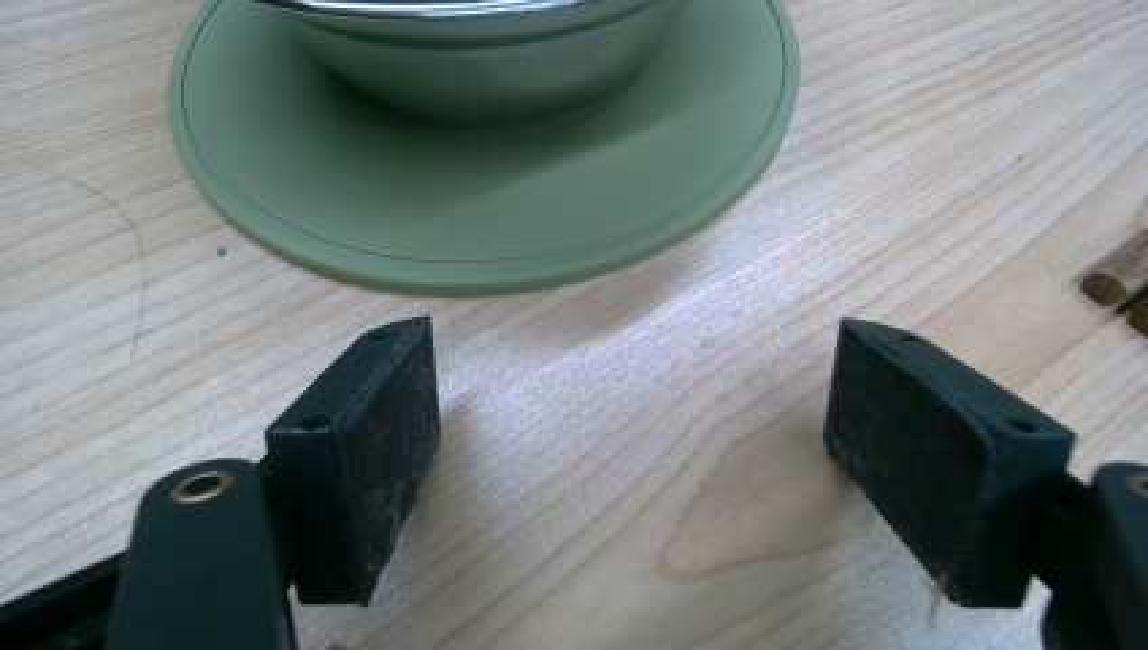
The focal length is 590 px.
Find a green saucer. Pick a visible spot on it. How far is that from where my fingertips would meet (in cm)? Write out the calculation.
Where the fingertips would meet: at (624, 364), depth ≈ 11.4 cm
Green saucer: at (448, 215), depth ≈ 12.4 cm
Forward = object depth − fingertip depth = 12.4 − 11.4 = 1.0 cm
Right of the fingertips ≈ -3.6 cm
Down from the fingertips ≈ -3.1 cm
Straight-line distance = √(forward² + right² + down²) = √(1.0² + (-3.6)² + (-3.1)²) = 4.9 cm
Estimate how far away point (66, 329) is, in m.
0.115
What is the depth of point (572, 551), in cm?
9.5
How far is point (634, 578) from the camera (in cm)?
9.3
